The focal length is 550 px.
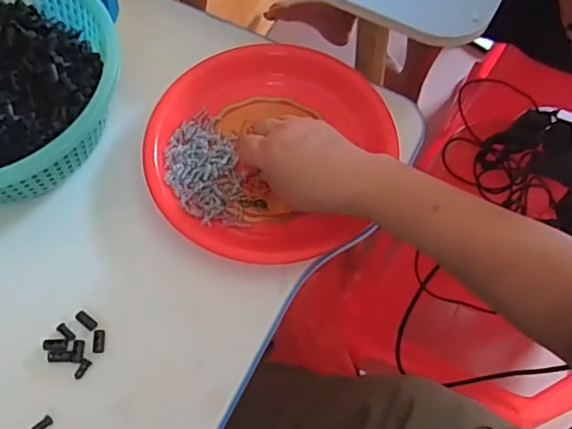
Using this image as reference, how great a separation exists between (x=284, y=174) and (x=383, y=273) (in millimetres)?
648

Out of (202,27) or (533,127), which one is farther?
(533,127)

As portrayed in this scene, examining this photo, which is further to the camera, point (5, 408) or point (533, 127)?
point (533, 127)

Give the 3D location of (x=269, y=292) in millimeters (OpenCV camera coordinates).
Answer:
(-14, 68, 476)

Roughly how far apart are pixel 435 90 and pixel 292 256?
0.956 meters

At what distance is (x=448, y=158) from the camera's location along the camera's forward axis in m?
0.765

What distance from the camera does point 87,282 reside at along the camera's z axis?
0.477 meters

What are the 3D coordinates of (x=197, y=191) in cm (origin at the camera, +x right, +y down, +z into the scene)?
(-8.2, -2.1, 50.9)

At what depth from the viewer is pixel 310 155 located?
1.415ft

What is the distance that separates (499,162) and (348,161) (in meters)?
0.395

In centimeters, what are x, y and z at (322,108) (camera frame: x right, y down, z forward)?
(3.7, -10.6, 55.0)

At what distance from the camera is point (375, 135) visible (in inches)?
20.84

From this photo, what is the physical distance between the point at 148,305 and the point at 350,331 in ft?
2.239

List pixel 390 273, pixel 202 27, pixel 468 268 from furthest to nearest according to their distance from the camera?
pixel 390 273 → pixel 202 27 → pixel 468 268

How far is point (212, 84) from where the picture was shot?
547 millimetres

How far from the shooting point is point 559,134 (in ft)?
2.502

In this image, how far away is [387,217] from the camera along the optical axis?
0.428m

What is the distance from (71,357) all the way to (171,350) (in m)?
0.081

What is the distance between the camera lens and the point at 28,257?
1.597 ft

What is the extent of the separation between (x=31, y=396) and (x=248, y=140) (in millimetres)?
271

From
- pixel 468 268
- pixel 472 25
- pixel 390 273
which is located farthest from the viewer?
pixel 390 273

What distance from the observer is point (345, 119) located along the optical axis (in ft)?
1.783

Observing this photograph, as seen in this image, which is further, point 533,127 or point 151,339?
point 533,127
